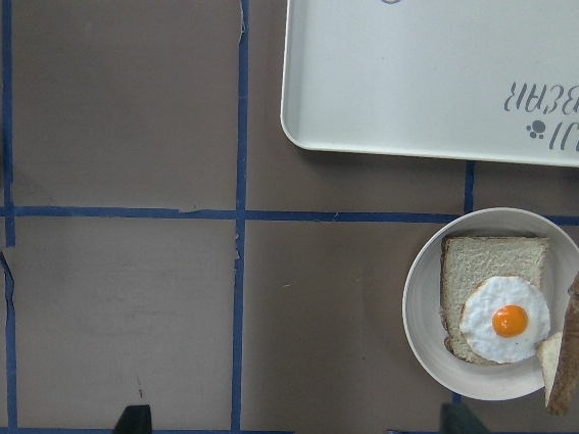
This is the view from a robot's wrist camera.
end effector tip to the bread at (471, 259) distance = 0.38 meters
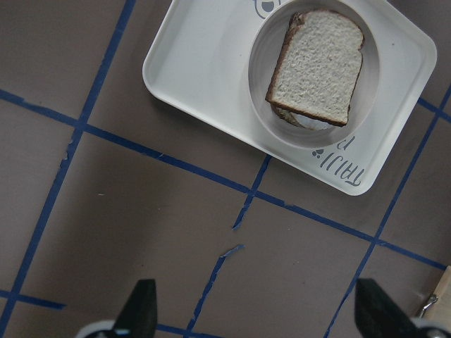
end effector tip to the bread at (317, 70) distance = 0.33 meters
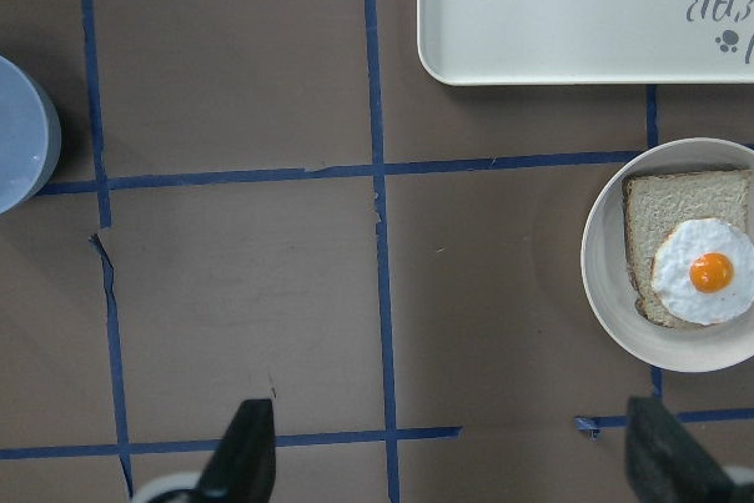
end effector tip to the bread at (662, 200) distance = 0.39 meters
